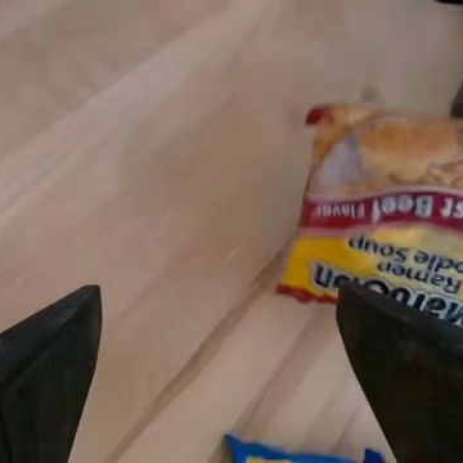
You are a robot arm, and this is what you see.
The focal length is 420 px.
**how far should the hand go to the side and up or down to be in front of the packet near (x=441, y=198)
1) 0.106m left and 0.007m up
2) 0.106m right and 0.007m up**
2

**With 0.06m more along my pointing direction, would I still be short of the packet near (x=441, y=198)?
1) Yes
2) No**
1

